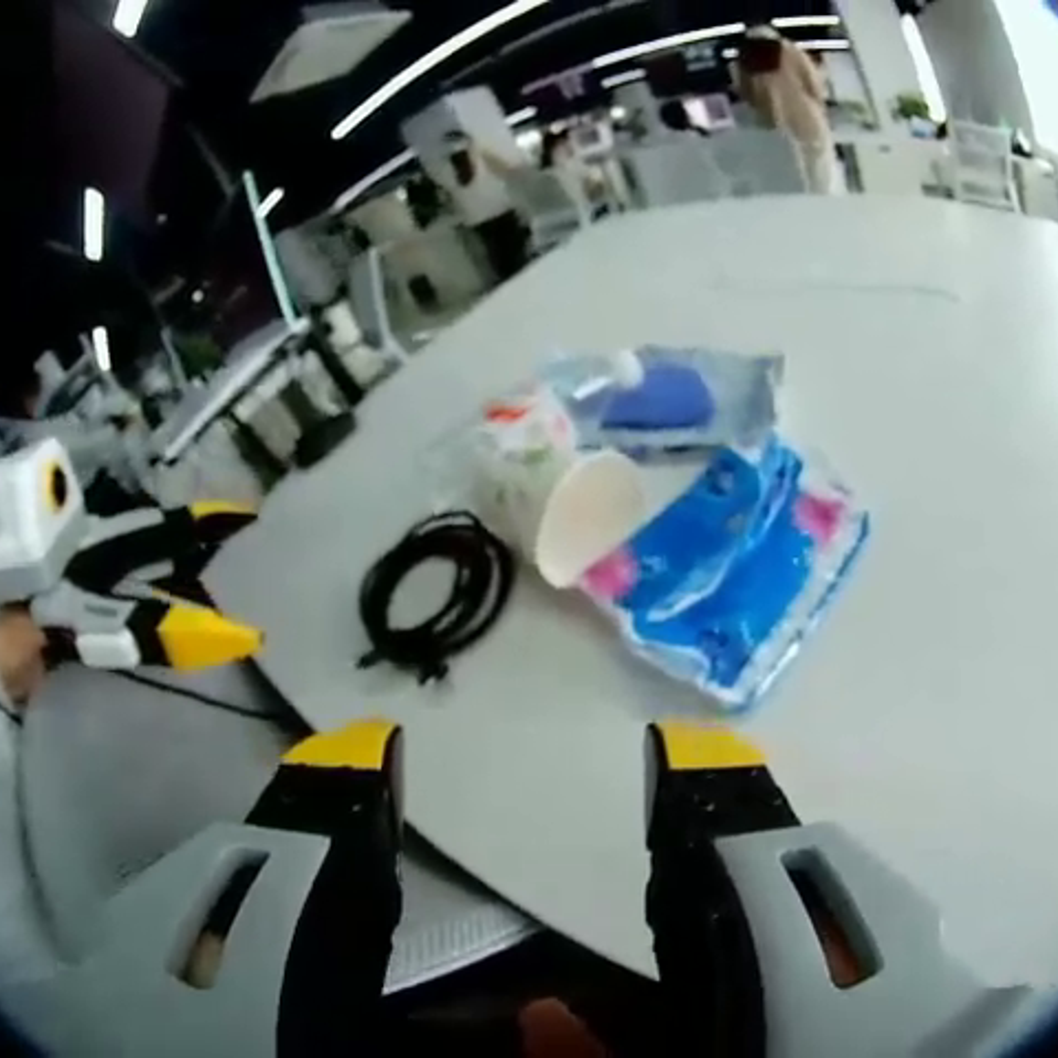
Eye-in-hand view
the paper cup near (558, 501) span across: 2.4 inches
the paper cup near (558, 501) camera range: 8.7 inches
